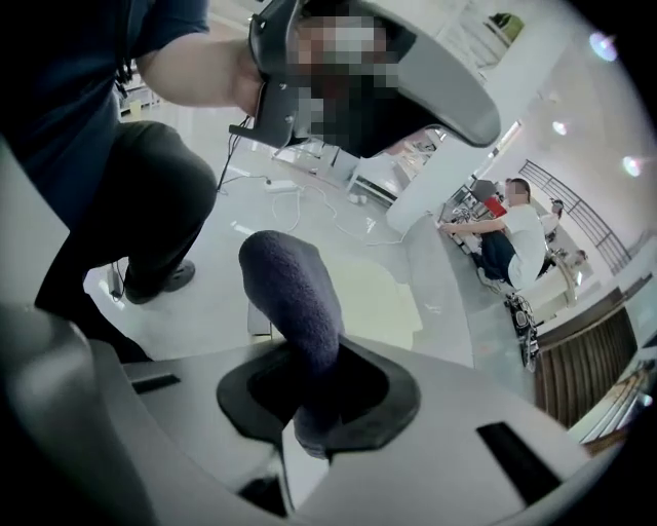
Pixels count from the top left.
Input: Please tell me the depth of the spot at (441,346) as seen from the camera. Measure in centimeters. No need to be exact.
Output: 58 cm
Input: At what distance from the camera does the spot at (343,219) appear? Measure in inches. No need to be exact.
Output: 42 in
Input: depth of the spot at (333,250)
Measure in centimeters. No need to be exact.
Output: 86 cm
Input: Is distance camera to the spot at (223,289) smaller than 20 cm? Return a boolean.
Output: false
